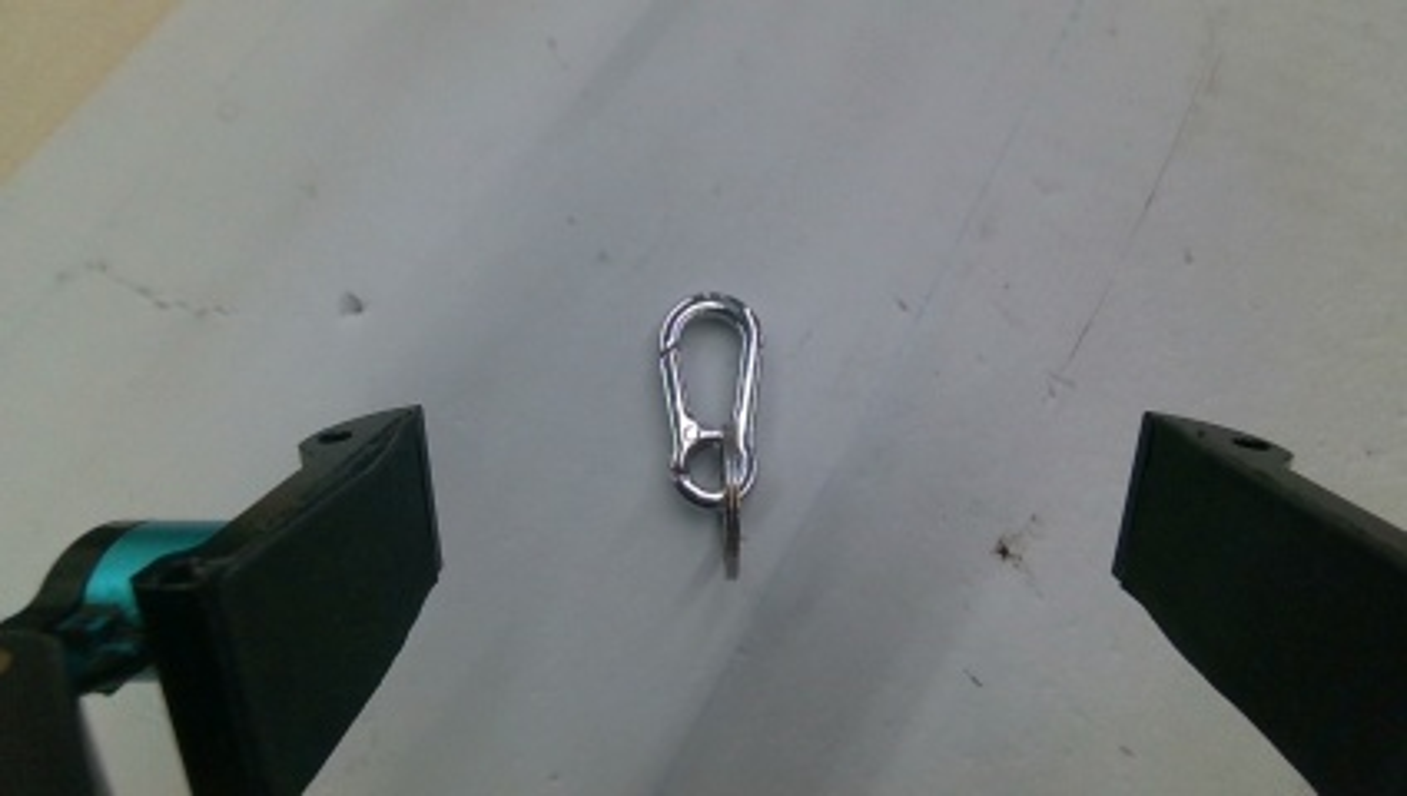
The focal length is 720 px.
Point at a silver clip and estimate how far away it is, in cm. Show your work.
Location: (721, 306)
Opposite edges: (671, 436), (751, 436)
Span in the image = 751 - 671 = 80 px
True span ≈ 1.7 cm
Distance from the camera = focal length * true span / span in the image = 720 * 1.7 / 80 = 15.3 cm
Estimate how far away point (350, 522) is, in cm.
7.3
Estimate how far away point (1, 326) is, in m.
0.163
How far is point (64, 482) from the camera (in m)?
0.153
